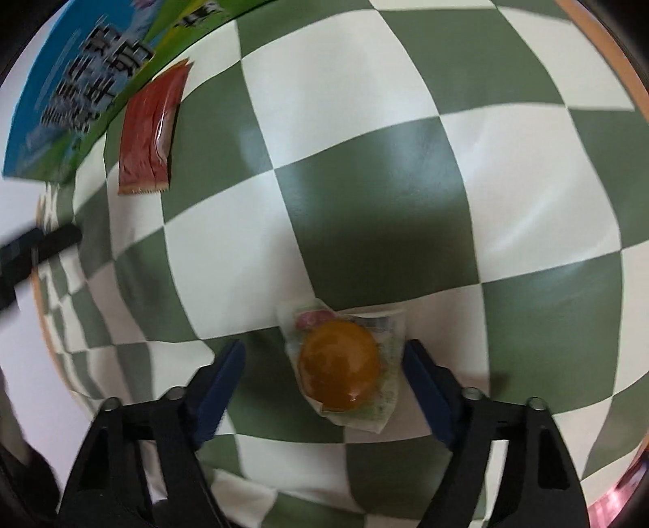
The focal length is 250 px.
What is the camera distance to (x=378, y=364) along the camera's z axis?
4.08 inches

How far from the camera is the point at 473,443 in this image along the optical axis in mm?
45

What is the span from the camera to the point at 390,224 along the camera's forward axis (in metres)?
0.099

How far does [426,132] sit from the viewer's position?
8.6 cm

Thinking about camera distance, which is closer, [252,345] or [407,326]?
[407,326]

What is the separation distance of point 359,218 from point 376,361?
0.061 metres

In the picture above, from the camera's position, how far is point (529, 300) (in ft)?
0.281

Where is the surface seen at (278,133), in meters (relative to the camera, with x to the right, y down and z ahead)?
(-0.020, -0.066, 0.103)

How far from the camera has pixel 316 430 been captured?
128mm

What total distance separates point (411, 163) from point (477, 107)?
1.68 inches

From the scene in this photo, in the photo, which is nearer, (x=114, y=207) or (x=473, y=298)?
(x=473, y=298)

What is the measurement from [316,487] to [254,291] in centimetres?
14.7

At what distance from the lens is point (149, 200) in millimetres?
135

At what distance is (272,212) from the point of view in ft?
0.367

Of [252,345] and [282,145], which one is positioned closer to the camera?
[282,145]

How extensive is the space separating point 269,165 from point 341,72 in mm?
57

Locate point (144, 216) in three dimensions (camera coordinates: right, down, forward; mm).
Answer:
(-123, -41, 140)

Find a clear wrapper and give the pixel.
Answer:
(339, 365)
